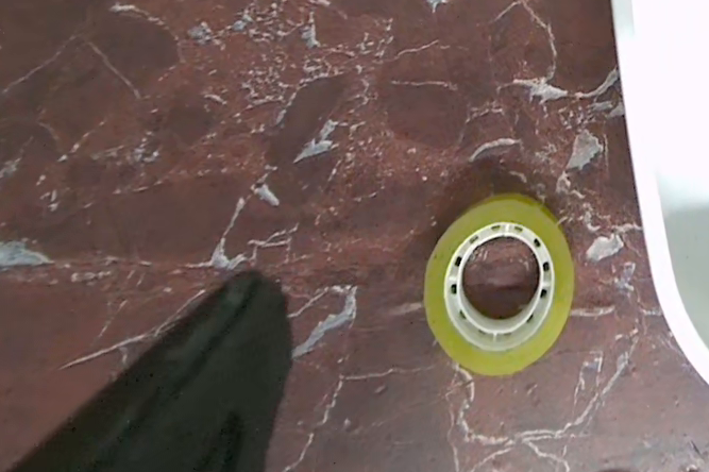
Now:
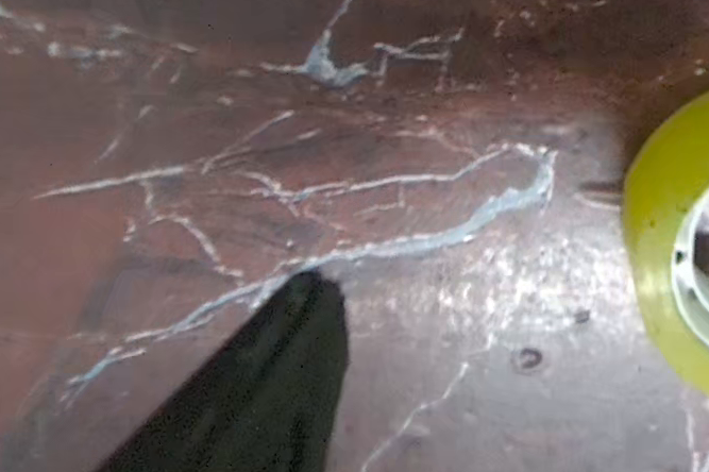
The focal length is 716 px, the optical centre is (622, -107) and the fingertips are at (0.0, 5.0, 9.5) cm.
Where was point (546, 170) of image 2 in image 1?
[350, 299]
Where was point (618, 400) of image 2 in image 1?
[408, 442]
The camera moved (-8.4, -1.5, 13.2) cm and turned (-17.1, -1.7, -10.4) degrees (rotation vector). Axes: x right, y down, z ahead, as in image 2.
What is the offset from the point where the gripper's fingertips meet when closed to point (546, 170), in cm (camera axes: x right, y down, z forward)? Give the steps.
Match in image 1: (350, 299)
Lens distortion: small
Corrected for the turn = (350, 299) rotated by (17.1, 1.7, 10.4) degrees = (357, 4)
Parallax in x = 357 - 546 = -189 px
Pixels from centre = 357 - 622 = -265 px
Depth = (focal length × move right - pixels from centre × move ahead) / parallax = (716 × (-8.4) - (-265) × 13.2) / (-189) = (-6014.4 - (-3498)) / (-189) = -2516.4 / (-189) = 13.3 cm
Right of the camera ≈ -1.4 cm
Down from the camera ≈ 4.8 cm
From the fingertips = (right, down, depth) - fingertips = (-1.4, 4.8, 13.3) - (0.0, 5.0, 9.5) = (-1.4, -0.2, 3.8) cm
Is that point where the fingertips would close? no
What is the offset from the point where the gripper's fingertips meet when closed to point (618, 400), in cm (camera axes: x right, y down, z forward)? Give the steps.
Match in image 1: (408, 442)
Lens distortion: small
Corrected for the turn = (408, 442) rotated by (17.1, 1.7, 10.4) degrees = (397, 121)
Parallax in y = 121 - 400 = -279 px
Pixels from centre = 121 - (-107) = 228 px
Depth = (focal length × move down - pixels from centre × move ahead) / parallax = (716 × (-1.5) - 228 × 13.2) / (-279) = (-1074 - 3009.6) / (-279) = -4083.6 / (-279) = 14.6 cm
Right of the camera ≈ -0.1 cm
Down from the camera ≈ 9.7 cm
From the fingertips = (right, down, depth) - fingertips = (-0.1, 9.7, 14.6) - (0.0, 5.0, 9.5) = (-0.1, 4.7, 5.1) cm
Is that point where the fingertips would close? no
